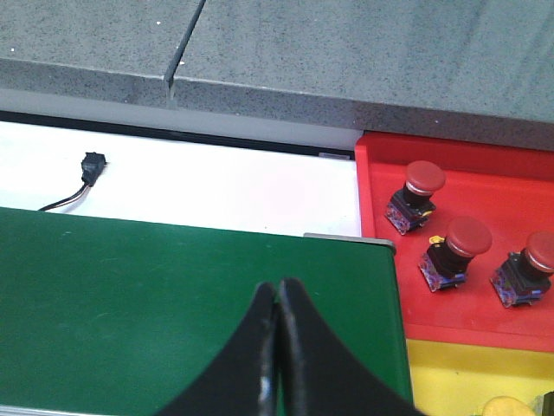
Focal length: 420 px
Left/right direction to push the small black connector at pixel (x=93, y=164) to the yellow tray at pixel (x=456, y=377): right.
For the red button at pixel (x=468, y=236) to be centred across the width of the image, it must move to the left.
Considering only the image's vertical axis, the way the red button lies from the small black connector is down.
The red button is the target; the vertical direction the yellow tray at pixel (x=456, y=377) needs to travel in the image is up.
